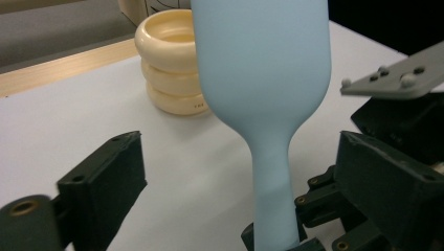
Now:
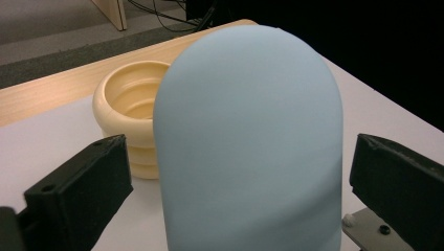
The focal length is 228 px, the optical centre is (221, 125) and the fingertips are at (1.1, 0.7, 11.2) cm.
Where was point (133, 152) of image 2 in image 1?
[170, 80]
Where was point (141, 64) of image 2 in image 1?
[175, 13]
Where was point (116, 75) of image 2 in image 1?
[154, 22]
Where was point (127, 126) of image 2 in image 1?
[166, 50]
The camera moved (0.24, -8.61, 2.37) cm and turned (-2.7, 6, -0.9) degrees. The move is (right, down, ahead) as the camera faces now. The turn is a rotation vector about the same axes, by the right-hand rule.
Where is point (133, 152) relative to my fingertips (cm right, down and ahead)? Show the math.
Match in image 1: (170, 80)
Lens distortion: small
With the camera's turn undone = (170, 80) rotated by (2.7, -6, 0.9) degrees = (144, 66)
Shift in y = 66 − 152 = -86 px
Pixels from centre = 66 − 125 = -59 px
Depth = (focal length × move down − pixels from centre × move ahead) / shift = (228 × (-8.61) − (-59) × 2.37) / (-86) = (-1963.08 − (-139.83)) / (-86) = -1823.25 / (-86) = 21.2 cm
Right of the camera = (x − centre x) × depth / focal length = (133 − 221) × 21.2 / 228 = -8.2 cm
Down from the camera = (y − centre y) × depth / focal length = (152 − 125) × 21.2 / 228 = 2.5 cm
Offset = (right, down, depth) − fingertips = (-8.2, 2.5, 21.2) − (1.1, 0.7, 11.2) = (-9.3, 1.8, 10.0) cm
Between the fingers? no
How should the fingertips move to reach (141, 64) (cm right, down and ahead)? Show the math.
Match in image 1: (175, 13)
Lens distortion: small
With the camera's turn undone = (175, 13) rotated by (2.7, -6, 0.9) degrees = (150, -5)
Shift in y = -5 − 64 = -69 px
Pixels from centre = -5 − 125 = -130 px
Depth = (focal length × move down − pixels from centre × move ahead) / shift = (228 × (-8.61) − (-130) × 2.37) / (-69) = (-1963.08 − (-308.1)) / (-69) = -1654.98 / (-69) = 24.0 cm
Right of the camera = (x − centre x) × depth / focal length = (141 − 221) × 24.0 / 228 = -8.4 cm
Down from the camera = (y − centre y) × depth / focal length = (64 − 125) × 24.0 / 228 = -6.4 cm
Offset = (right, down, depth) − fingertips = (-8.4, -6.4, 24.0) − (1.1, 0.7, 11.2) = (-9.5, -7.1, 12.8) cm
Between the fingers? no
